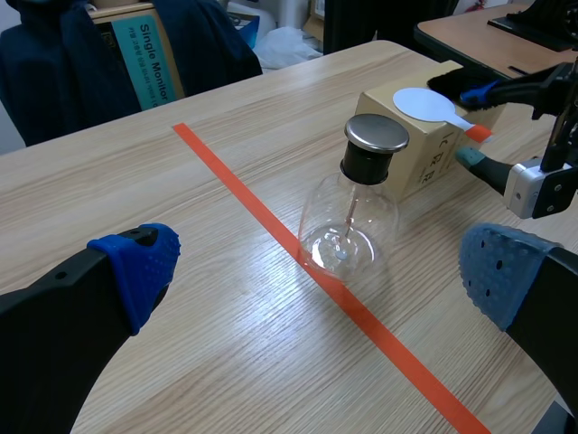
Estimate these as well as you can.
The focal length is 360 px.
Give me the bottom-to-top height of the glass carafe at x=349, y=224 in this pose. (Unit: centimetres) 15.3
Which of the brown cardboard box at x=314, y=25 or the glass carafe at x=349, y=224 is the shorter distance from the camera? glass carafe
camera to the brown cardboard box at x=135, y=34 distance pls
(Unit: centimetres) 53.3
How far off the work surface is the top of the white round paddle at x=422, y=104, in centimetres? 10.9
